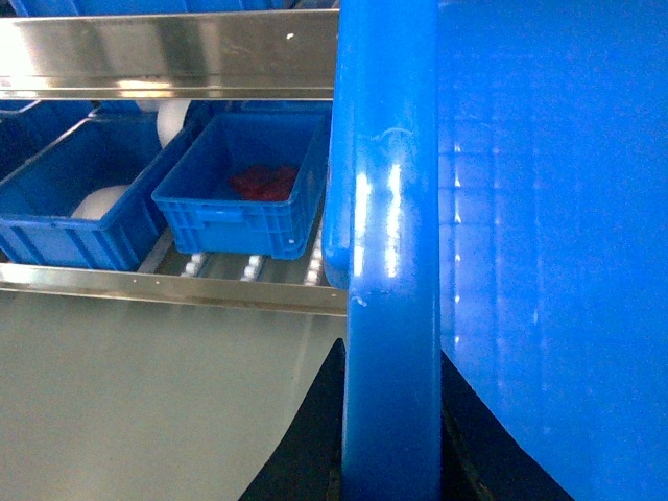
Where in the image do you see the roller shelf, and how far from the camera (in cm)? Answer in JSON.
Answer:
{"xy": [168, 287], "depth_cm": 102.0}

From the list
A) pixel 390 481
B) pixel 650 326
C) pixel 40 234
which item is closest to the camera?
pixel 390 481

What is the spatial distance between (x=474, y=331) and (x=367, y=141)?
175 millimetres

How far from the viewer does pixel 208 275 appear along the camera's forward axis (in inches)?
39.42

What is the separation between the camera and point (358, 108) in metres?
0.08

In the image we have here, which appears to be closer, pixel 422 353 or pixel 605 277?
pixel 422 353

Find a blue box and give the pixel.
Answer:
(245, 204)

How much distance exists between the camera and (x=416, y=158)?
3.02 inches

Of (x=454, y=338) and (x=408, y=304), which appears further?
(x=454, y=338)

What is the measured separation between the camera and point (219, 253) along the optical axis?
1.02 meters

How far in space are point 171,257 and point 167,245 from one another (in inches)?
1.16

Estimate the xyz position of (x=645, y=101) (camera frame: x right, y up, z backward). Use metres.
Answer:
(0.173, 0.091, -0.240)

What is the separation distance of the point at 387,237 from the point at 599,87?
24.1 centimetres

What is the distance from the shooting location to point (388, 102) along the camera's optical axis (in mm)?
78

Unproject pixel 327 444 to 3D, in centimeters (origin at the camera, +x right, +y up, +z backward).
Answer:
(-0.3, -2.9, -6.6)

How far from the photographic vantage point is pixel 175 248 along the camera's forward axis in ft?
3.26

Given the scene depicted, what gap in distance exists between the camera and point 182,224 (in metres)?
0.94

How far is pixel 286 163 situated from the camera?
1194 millimetres

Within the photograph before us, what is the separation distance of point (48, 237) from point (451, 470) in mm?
1049
